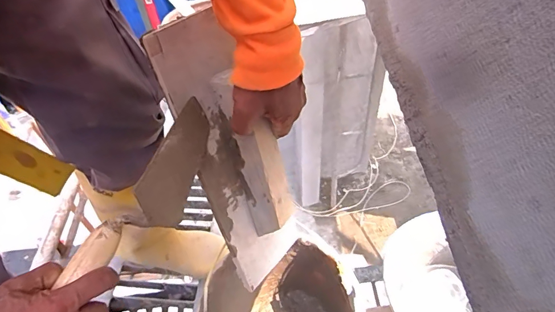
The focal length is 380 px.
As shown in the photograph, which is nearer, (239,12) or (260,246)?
(239,12)

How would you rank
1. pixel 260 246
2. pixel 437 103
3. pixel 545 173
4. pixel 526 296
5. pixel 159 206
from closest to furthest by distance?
pixel 545 173
pixel 526 296
pixel 437 103
pixel 159 206
pixel 260 246

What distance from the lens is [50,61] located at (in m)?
0.436

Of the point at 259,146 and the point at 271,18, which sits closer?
the point at 271,18

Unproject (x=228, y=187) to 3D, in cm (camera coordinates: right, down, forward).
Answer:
(-6.6, 4.3, 51.9)

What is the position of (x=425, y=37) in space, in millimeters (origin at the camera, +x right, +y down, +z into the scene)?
(123, -98, 315)

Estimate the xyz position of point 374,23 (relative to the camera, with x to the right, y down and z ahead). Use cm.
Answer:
(12.1, -16.7, 47.8)

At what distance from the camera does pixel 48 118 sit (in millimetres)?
480

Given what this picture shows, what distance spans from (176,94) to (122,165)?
0.191 meters

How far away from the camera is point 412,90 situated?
0.355m

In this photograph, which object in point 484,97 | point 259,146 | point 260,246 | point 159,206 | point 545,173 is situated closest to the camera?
point 545,173

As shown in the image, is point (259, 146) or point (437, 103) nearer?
point (437, 103)

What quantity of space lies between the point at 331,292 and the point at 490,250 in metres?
0.540

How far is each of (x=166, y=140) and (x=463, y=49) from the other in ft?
0.914

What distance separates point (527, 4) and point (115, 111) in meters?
0.444

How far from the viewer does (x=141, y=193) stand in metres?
0.366

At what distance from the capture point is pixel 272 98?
0.395 meters

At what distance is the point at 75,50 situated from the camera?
0.442 metres

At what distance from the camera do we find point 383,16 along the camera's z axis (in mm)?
436

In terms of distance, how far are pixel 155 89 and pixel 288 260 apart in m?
0.419

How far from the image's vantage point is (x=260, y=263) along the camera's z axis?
605 mm

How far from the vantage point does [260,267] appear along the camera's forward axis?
60.8cm

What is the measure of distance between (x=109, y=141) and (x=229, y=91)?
211mm
